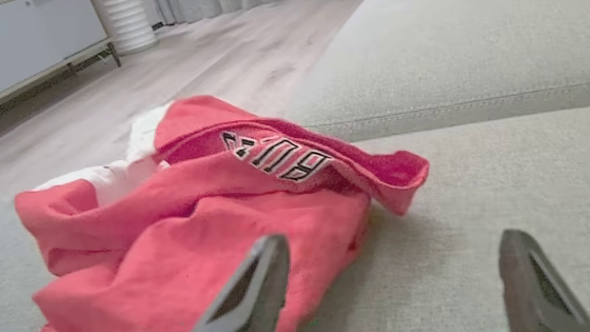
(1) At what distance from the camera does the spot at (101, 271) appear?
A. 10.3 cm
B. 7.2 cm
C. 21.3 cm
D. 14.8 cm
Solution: C
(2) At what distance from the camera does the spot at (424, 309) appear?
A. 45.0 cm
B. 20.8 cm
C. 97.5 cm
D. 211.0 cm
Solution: B
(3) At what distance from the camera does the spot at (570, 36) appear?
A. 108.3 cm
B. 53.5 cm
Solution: B
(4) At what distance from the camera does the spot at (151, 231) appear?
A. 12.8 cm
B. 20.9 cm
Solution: B
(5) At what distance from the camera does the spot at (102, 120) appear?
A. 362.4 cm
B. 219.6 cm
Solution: B
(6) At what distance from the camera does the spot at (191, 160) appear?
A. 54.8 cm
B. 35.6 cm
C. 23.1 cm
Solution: C
